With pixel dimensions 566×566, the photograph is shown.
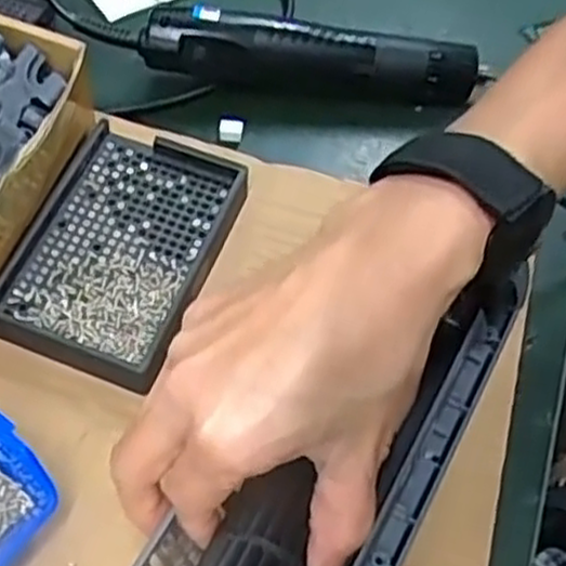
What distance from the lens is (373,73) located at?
50.8 cm

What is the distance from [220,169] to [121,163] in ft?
0.178

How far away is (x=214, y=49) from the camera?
48.9 cm

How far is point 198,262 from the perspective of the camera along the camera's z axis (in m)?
0.429

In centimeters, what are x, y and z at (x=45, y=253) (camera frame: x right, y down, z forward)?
(-12.2, -1.5, 41.9)

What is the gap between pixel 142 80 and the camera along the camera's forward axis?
512 millimetres

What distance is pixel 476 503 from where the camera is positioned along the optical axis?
0.391 m

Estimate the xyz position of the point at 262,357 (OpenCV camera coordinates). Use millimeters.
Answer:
(-7, 24, 262)

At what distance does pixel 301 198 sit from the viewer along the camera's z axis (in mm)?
477

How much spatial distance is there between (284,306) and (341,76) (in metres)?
0.272

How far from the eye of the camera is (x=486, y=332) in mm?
377

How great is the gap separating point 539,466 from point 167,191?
0.233 metres

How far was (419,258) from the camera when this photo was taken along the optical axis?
0.271 m

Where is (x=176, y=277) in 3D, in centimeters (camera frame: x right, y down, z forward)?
(-5.4, -0.3, 41.7)

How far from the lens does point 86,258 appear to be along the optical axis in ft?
1.377

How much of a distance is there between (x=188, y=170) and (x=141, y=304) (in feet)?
0.295

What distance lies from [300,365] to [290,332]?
0.036 ft
